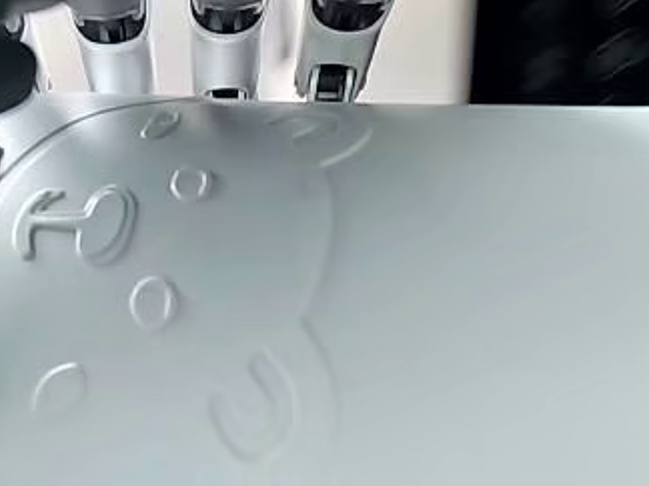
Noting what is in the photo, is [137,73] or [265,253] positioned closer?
[265,253]

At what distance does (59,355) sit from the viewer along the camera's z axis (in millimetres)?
86

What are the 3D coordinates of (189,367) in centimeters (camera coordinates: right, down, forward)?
(-1.8, 1.7, 8.4)

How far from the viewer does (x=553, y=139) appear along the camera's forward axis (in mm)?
97

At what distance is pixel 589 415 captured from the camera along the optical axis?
0.083m

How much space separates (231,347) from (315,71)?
0.267 feet

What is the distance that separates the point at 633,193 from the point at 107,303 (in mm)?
72

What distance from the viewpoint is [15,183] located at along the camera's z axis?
3.71 inches

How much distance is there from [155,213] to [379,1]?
61 millimetres

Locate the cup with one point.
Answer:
(389, 389)

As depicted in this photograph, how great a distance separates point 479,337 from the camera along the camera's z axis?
0.279 ft

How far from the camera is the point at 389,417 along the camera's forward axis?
8.3cm

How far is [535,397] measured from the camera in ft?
0.274

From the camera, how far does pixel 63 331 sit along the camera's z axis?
86 millimetres

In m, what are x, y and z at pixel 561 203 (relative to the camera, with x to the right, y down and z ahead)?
(0.030, -0.005, 0.091)

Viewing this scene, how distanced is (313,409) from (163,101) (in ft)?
0.189
